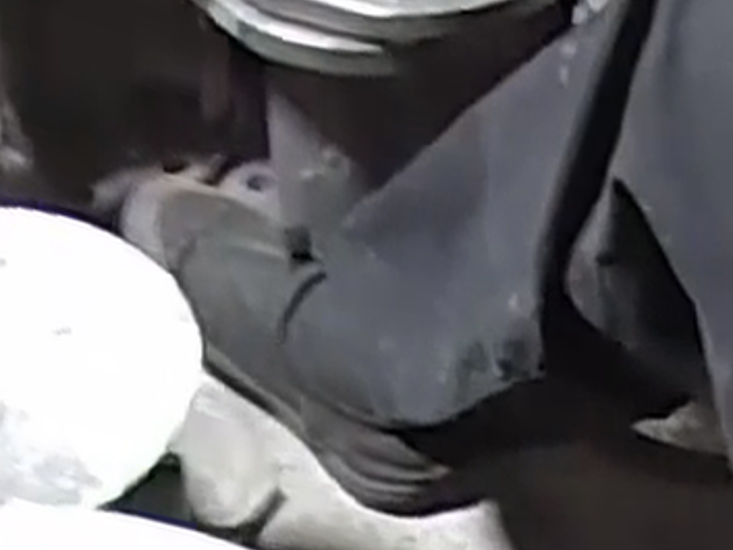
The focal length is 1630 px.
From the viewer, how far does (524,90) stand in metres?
0.612

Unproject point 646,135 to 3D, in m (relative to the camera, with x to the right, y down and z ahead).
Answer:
(0.085, -0.042, 0.496)

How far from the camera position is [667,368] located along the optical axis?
0.563m

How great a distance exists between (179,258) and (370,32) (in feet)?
0.574

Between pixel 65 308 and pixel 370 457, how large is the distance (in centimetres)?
26.5

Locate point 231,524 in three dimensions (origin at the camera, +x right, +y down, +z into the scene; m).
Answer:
(-0.070, 0.129, 0.837)

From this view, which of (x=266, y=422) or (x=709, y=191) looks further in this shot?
(x=266, y=422)

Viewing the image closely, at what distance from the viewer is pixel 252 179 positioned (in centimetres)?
101.3

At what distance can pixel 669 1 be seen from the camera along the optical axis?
1.636 ft

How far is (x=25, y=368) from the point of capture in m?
0.589

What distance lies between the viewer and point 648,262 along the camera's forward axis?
51.9 centimetres

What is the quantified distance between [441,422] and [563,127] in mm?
140

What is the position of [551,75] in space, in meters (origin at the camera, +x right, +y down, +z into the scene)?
(0.068, -0.073, 0.602)

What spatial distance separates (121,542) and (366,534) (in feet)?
1.678

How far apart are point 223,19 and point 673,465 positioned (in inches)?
13.00

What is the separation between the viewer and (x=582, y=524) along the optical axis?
0.875 metres

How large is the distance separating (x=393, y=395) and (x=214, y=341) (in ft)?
0.630

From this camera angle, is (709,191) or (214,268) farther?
(214,268)

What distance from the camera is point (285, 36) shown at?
77.4 cm

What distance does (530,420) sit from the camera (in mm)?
667
